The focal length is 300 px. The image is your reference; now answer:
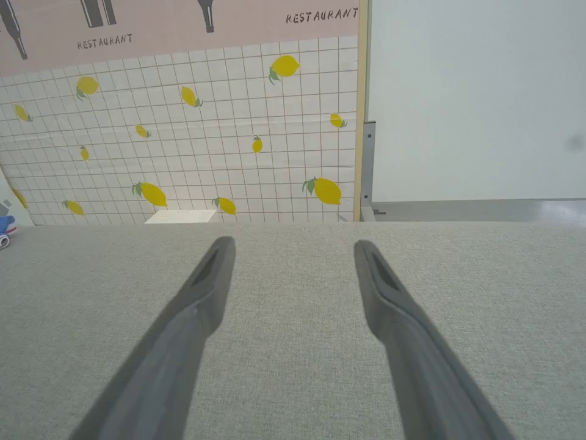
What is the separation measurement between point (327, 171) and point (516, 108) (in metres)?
0.610

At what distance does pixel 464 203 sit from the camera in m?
1.082

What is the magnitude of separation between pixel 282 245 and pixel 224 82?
618mm

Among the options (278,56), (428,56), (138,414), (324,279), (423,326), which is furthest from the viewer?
(428,56)

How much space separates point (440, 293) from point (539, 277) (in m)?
0.112

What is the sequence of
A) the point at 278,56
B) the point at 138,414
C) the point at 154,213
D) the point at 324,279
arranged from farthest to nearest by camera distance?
the point at 154,213, the point at 278,56, the point at 324,279, the point at 138,414

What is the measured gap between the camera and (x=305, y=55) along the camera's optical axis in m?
0.758

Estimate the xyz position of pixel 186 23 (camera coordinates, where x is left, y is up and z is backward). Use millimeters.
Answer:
(275, 510, -752)

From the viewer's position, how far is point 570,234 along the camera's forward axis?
15.15 inches

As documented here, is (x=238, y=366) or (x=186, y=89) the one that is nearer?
(x=238, y=366)

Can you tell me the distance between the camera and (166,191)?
3.268 feet

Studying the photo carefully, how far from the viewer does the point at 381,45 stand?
34.52 inches

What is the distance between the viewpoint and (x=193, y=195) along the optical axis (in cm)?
99.2

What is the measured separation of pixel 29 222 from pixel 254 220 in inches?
36.91

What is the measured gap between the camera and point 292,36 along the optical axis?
74.2 cm

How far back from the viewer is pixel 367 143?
99.2 cm

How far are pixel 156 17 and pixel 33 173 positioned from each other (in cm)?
73.6

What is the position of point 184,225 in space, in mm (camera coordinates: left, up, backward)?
(168, -9, -460)

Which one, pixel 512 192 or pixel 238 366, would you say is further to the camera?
pixel 512 192

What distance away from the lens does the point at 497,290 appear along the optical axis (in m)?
0.286

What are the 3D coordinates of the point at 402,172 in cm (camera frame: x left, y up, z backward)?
(-38.2, 16.7, -104.9)

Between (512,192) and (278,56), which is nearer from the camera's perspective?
(278,56)

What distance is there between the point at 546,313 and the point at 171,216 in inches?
38.18
